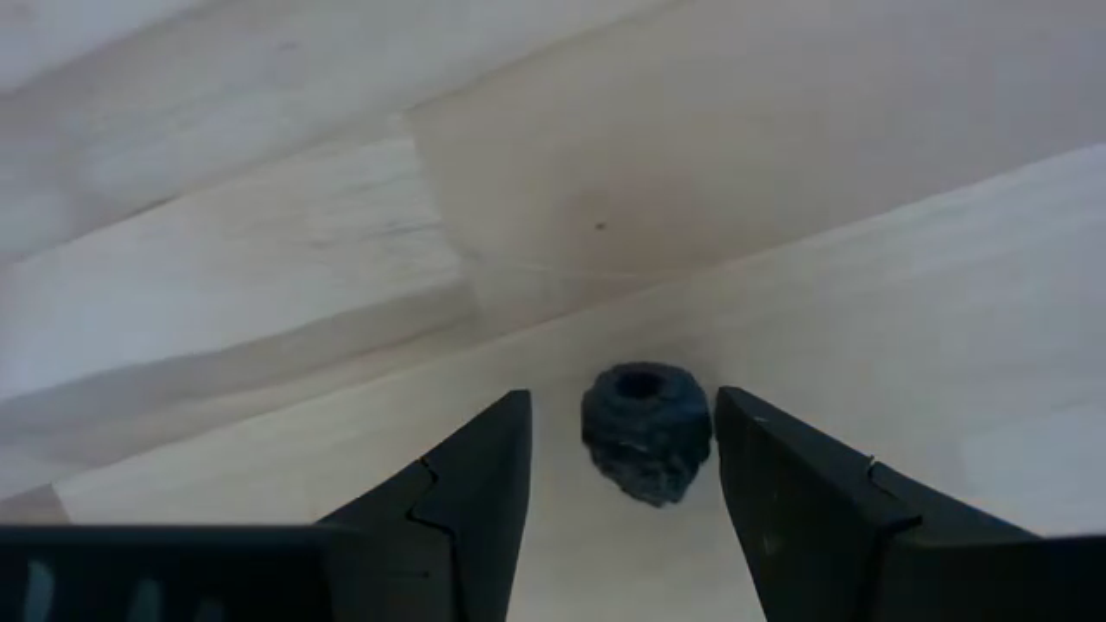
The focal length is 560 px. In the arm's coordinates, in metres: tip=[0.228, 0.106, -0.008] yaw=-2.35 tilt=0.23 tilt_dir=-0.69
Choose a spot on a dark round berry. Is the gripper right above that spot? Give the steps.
Dark round berry: at (643, 429)
Spot straight below the gripper: (609, 414)
Error right in the picture ≈ 0.006 m
Error up in the picture ≈ 0.000 m
Picture right, in the arm's axes = (cos(yaw), sin(yaw)) = (cos(-2.35), sin(-2.35)) = (-0.703, -0.711)
Picture up, in the arm's axes = (-sin(yaw), cos(yaw)) = (0.711, -0.703)
Move = error right * picture right + error up * picture up = 0.006 * (-0.703, -0.711) + 0.000 * (0.711, -0.703) = (-0.004, -0.004) m
Goal = tip + move = (0.228, 0.106) + (-0.004, -0.004) = (0.224, 0.102) m
Distance to move = sqrt((-0.004)^2 + (-0.004)^2) = 0.006 m
Lined up (within 0.02 m)? 0.006 < 0.02, so yes
